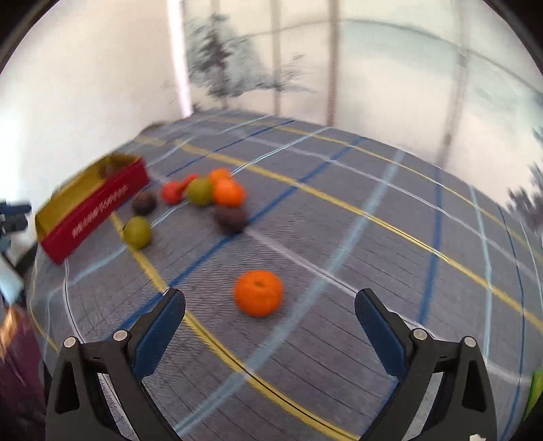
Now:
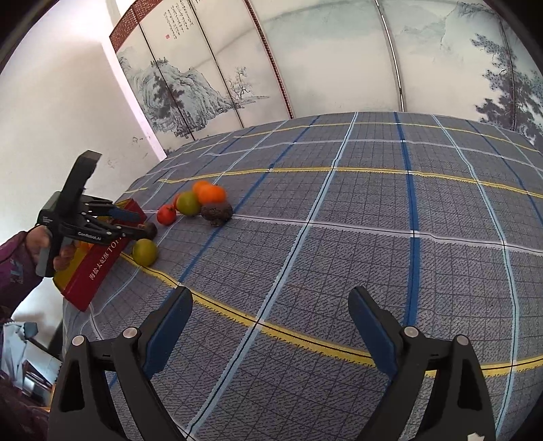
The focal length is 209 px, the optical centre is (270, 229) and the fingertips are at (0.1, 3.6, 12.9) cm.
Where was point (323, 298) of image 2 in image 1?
[318, 368]
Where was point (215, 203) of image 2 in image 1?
[230, 208]
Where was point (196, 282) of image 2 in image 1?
[187, 297]
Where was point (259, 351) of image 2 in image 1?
[241, 399]
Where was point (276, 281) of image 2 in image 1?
[275, 333]
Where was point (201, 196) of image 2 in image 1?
[218, 192]
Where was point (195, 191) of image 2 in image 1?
[212, 181]
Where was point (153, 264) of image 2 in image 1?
[144, 248]
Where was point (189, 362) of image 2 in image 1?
[165, 383]
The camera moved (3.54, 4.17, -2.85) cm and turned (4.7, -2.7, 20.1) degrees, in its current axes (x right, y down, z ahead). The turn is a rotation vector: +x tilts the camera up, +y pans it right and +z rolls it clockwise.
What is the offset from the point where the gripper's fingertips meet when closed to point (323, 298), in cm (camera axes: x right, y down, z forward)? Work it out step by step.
In image 1: (318, 368)
Lens distortion: too large to triangulate
Estimated depth ≈ 14.2 cm
Right of the camera ≈ 3.8 cm
Down from the camera ≈ 5.0 cm
From the fingertips = (right, down, depth) - fingertips = (3.8, 5.0, 14.2) - (0.1, 3.6, 12.9) = (3.7, 1.4, 1.3) cm
Between the fingers? maybe
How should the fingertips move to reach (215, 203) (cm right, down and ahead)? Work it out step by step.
In image 1: (230, 208)
Lens distortion: small
Without the rotation = (230, 208) rotated by (-4.7, 2.7, -20.1) degrees = (238, 238)
Shift in y = 238 - 203 = 35 px
Pixels from centre = 238 - 229 = 9 px
Depth = (focal length × move down - pixels from centre × move ahead) / shift = (209 × 4.17 - 9 × (-2.85)) / 35 = (871.53 - (-25.65)) / 35 = 897.18 / 35 = 25.6 cm
Right of the camera ≈ -7.1 cm
Down from the camera ≈ -3.3 cm
From the fingertips = (right, down, depth) - fingertips = (-7.1, -3.3, 25.6) - (0.1, 3.6, 12.9) = (-7.2, -6.9, 12.7) cm
Between the fingers? no
